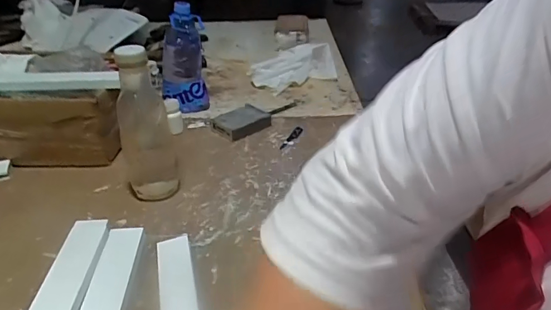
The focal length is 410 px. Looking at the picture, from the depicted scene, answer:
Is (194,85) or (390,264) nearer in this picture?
(390,264)

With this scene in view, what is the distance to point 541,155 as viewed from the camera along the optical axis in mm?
202

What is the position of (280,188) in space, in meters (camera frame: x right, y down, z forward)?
(0.009, 0.054, 0.670)

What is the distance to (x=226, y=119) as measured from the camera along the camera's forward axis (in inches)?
32.50

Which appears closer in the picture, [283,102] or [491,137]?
[491,137]

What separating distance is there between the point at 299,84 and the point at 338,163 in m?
0.82

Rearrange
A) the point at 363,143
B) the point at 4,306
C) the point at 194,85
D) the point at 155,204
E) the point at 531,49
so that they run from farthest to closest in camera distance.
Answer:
the point at 194,85 > the point at 155,204 > the point at 4,306 > the point at 363,143 > the point at 531,49

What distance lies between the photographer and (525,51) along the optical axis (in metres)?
0.19

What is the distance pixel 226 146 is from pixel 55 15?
82.8 centimetres

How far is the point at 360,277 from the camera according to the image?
0.24 metres

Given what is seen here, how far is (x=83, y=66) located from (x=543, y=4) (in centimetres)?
77.4

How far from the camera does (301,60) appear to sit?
102.2 centimetres

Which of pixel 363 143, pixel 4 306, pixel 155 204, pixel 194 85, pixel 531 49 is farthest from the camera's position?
pixel 194 85

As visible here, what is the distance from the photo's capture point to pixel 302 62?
1.02 m

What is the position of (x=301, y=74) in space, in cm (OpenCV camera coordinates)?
(6.6, -20.3, 105.2)

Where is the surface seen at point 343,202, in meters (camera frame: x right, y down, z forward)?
(0.039, 0.027, 0.239)

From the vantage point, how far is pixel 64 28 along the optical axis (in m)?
1.24

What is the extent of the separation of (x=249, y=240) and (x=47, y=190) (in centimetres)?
36.0

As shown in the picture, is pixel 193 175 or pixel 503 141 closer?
pixel 503 141

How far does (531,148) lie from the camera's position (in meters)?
0.20

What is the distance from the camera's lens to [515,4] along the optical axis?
20.7 cm

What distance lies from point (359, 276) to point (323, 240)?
1.15 inches

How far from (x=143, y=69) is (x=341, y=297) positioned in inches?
17.15
